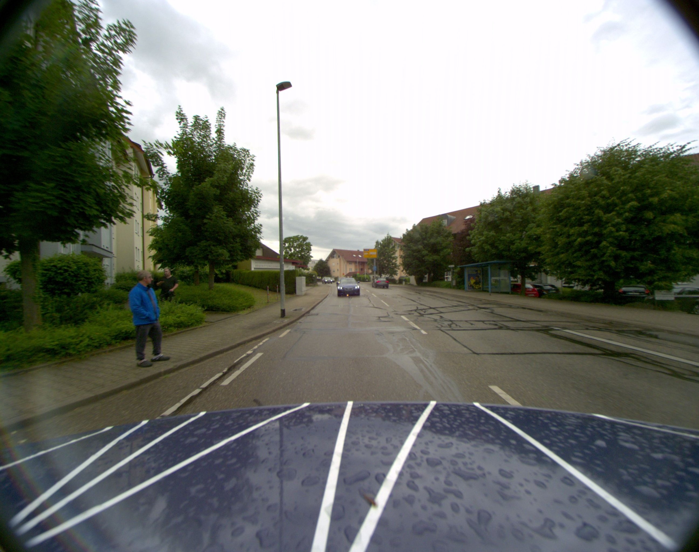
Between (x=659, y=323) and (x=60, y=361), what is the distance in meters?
16.7

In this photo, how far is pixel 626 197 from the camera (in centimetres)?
990

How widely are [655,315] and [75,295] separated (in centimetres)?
2136

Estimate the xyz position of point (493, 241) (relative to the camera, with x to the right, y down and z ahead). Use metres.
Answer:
(10.07, -2.61, 17.31)

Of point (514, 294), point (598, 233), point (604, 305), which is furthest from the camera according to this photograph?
point (514, 294)

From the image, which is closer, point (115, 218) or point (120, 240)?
point (115, 218)

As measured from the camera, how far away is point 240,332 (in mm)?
7567

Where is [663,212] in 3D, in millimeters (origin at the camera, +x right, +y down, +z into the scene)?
(11938, -2536, 9383)

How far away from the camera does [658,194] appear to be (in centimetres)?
1082

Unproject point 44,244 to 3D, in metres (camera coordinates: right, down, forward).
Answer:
(-6.39, -0.71, 5.11)

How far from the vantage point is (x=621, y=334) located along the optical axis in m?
7.57

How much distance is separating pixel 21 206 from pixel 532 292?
26950 mm

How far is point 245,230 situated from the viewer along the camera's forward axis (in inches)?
438

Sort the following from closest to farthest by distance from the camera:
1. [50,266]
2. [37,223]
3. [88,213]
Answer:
[37,223] < [88,213] < [50,266]

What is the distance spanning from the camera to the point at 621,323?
349 inches

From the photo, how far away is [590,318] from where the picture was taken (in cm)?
993

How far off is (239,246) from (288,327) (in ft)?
16.8

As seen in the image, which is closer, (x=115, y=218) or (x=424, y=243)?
(x=115, y=218)

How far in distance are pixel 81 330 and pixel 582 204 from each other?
18.3m

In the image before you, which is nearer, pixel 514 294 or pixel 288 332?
pixel 288 332

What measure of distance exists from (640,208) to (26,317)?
19942 mm

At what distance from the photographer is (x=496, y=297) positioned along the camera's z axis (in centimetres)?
1924

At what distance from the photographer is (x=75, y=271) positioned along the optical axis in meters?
7.25
